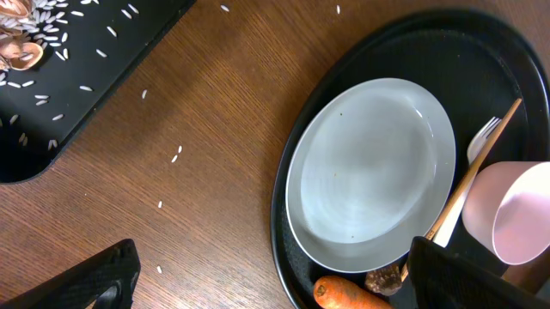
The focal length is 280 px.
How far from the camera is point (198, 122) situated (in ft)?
0.71

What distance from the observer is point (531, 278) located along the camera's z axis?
1.399 feet

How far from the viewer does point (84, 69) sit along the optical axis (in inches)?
7.18

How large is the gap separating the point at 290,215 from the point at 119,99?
6.26 inches

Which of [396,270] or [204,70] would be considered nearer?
[204,70]

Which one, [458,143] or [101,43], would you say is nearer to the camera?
[101,43]

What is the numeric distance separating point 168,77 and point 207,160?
6.9 cm

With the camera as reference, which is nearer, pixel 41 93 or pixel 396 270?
pixel 41 93

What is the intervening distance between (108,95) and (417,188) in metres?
0.30

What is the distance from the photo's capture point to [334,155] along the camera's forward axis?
0.26m

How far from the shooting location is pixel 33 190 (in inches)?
7.53

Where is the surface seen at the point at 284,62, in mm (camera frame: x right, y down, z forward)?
(6, -76, 229)

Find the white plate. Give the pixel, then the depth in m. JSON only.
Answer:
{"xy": [369, 172], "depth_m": 0.276}

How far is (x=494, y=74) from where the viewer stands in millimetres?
301

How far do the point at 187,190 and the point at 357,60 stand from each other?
18.1 cm

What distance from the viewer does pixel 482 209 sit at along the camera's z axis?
300 mm

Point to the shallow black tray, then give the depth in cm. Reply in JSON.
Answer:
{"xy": [76, 86], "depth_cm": 18.3}

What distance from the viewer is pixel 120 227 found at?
0.707 ft

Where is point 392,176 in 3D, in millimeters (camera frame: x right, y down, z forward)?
(119, 22, 287)
